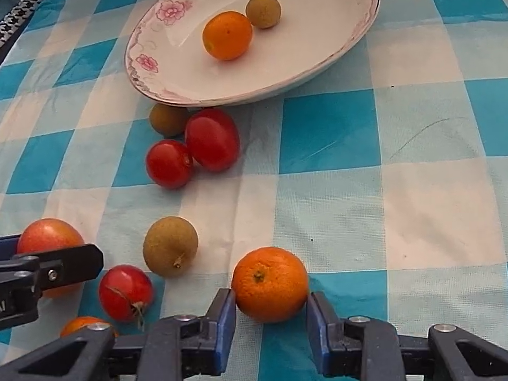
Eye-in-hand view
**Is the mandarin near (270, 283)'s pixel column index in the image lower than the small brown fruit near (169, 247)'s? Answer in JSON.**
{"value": "no"}

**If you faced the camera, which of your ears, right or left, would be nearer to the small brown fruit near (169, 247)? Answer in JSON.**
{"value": "right"}

